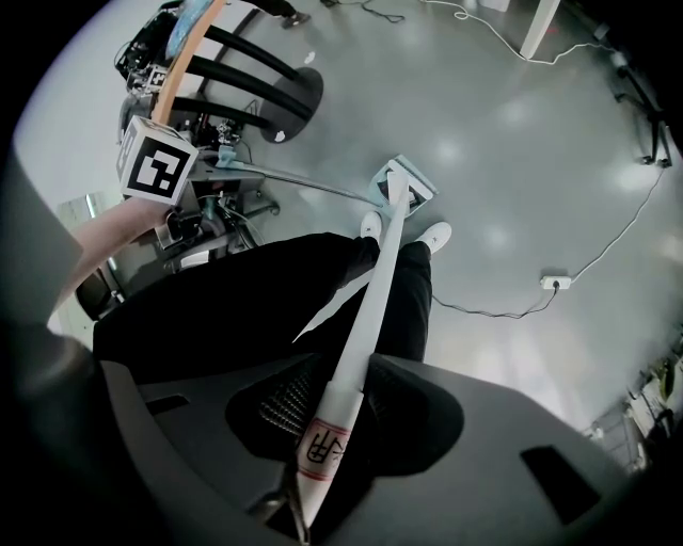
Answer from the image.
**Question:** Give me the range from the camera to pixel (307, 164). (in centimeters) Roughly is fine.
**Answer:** around 86 cm

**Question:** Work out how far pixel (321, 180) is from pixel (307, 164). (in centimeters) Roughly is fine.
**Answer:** around 15 cm

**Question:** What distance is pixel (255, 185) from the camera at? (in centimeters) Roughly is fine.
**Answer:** around 21 cm

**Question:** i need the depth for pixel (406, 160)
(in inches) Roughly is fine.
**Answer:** around 25 in

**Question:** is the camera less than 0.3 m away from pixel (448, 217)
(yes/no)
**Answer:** no

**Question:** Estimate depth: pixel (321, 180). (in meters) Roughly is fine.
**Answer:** around 0.86 m

